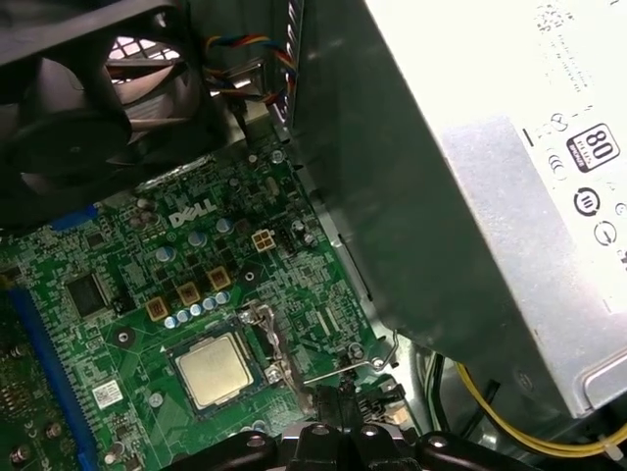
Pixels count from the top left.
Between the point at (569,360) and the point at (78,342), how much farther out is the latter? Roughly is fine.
Approximately 0.12 m
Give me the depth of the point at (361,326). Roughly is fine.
Approximately 0.22 m
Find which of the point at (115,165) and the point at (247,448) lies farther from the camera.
The point at (115,165)
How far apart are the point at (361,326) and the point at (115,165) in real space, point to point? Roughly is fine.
Approximately 0.15 m
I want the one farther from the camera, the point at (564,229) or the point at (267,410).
The point at (267,410)
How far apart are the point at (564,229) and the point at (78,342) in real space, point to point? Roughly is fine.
Approximately 0.23 m
